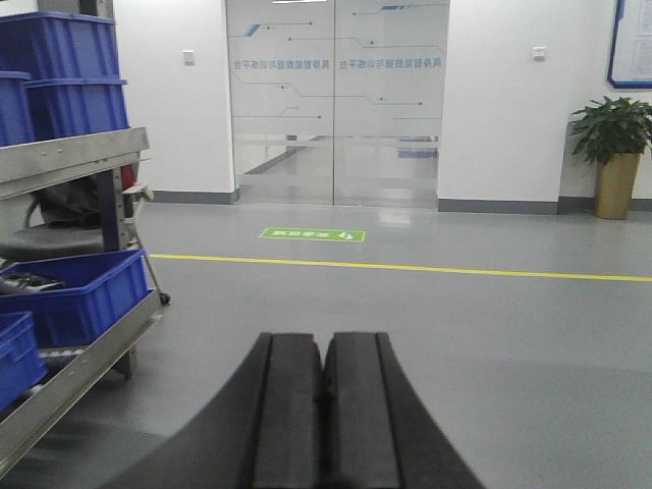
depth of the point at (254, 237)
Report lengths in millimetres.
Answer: The point at (254, 237) is at a depth of 3482 mm.
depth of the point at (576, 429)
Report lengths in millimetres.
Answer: The point at (576, 429) is at a depth of 1506 mm.
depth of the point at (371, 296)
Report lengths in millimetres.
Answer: The point at (371, 296) is at a depth of 2475 mm.
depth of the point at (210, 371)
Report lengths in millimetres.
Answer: The point at (210, 371) is at a depth of 1830 mm.
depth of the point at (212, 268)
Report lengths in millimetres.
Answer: The point at (212, 268) is at a depth of 2904 mm.
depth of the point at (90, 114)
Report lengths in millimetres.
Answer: The point at (90, 114) is at a depth of 1327 mm.
